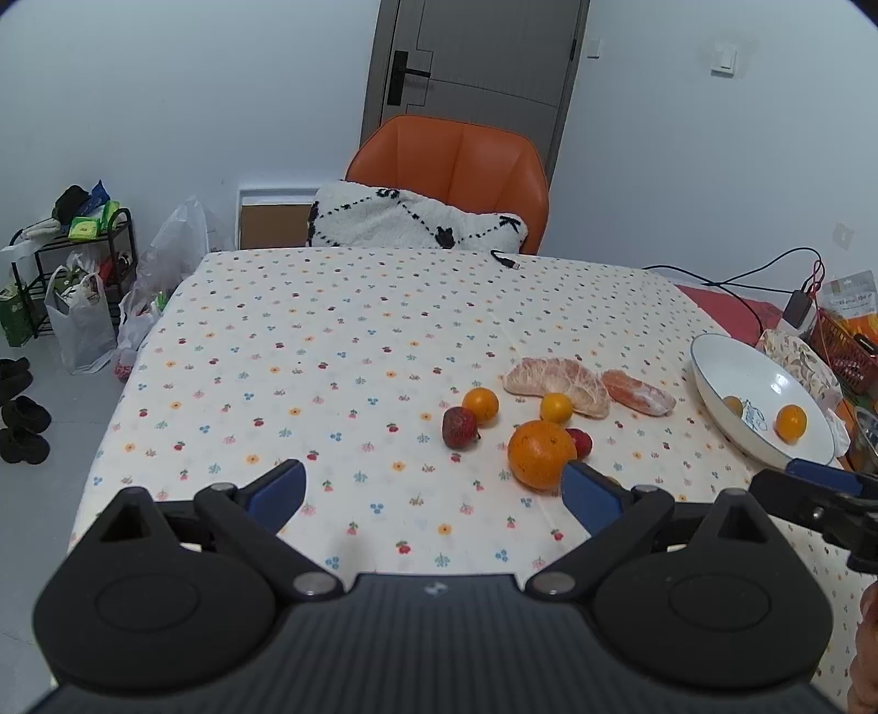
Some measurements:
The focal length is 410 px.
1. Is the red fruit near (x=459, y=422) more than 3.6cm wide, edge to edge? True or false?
false
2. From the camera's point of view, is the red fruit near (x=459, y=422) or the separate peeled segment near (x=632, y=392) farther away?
the separate peeled segment
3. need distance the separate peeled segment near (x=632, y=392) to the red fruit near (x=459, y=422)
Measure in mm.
164mm
